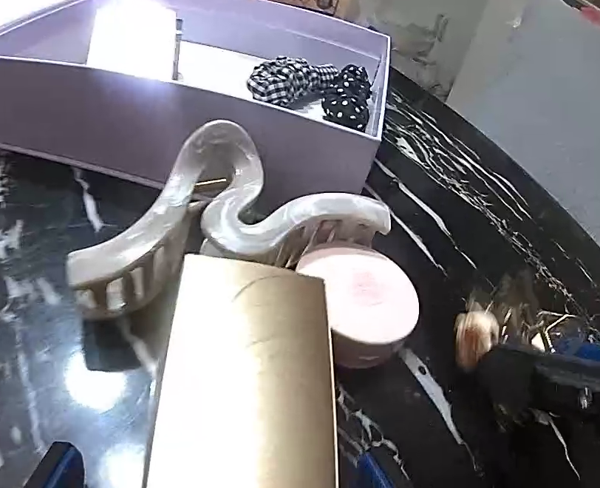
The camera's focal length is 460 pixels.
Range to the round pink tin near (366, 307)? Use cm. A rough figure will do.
16 cm
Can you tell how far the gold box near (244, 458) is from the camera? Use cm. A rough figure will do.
9 cm
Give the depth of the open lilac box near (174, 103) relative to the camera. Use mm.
184 mm
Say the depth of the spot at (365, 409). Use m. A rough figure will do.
0.15 m
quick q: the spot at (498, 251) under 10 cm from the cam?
Nope
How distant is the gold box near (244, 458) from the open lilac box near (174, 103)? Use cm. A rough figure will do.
15 cm
